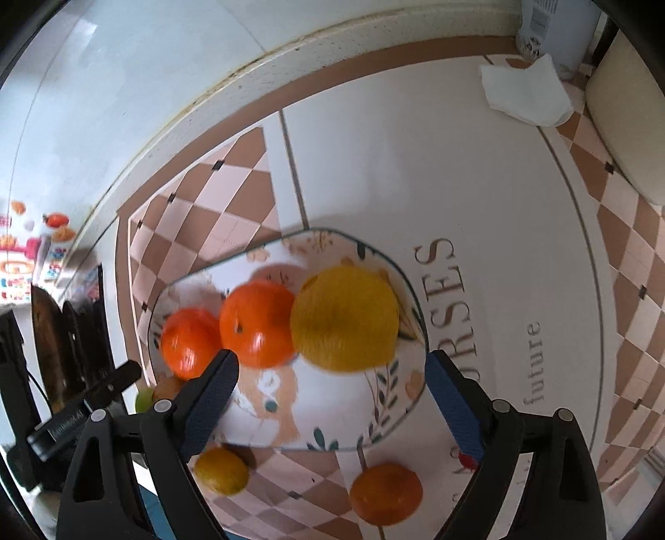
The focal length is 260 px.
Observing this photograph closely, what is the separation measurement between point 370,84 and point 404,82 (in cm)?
3.2

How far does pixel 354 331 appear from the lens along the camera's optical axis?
0.121 m

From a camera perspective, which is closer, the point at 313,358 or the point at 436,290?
the point at 313,358

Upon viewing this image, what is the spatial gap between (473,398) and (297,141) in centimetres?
22.8

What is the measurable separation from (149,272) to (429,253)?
317mm

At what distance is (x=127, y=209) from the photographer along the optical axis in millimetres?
302

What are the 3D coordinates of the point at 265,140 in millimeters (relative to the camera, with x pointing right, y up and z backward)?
(-63, 138, -217)

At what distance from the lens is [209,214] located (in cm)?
23.5

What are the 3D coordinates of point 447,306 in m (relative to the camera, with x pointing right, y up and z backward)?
(0.080, -0.017, -0.163)

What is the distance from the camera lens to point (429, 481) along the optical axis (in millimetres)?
157

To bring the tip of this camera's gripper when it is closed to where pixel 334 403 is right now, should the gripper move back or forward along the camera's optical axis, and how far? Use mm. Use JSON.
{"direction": "forward", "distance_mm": 48}

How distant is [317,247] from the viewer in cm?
17.2

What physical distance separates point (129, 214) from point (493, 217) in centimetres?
45.9

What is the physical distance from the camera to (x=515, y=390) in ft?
0.466

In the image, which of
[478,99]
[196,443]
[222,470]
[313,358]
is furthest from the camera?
[222,470]

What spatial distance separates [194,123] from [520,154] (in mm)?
328

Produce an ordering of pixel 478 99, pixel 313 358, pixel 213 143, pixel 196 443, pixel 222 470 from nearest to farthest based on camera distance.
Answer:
pixel 196 443
pixel 313 358
pixel 478 99
pixel 222 470
pixel 213 143

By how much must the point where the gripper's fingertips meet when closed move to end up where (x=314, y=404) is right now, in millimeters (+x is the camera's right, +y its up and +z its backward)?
(-14, -58, -53)

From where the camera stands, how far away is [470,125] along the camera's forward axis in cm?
15.6

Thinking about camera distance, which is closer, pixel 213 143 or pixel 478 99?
pixel 478 99

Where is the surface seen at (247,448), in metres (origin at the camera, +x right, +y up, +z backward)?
(-0.087, -0.173, -0.215)

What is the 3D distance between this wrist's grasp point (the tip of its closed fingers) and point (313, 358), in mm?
11

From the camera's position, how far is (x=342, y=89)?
193mm

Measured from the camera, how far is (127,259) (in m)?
0.294

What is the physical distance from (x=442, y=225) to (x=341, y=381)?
13.3 centimetres

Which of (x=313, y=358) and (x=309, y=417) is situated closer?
(x=313, y=358)

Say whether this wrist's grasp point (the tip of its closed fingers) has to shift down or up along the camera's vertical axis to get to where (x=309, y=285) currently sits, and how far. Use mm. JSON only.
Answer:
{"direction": "up", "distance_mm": 35}
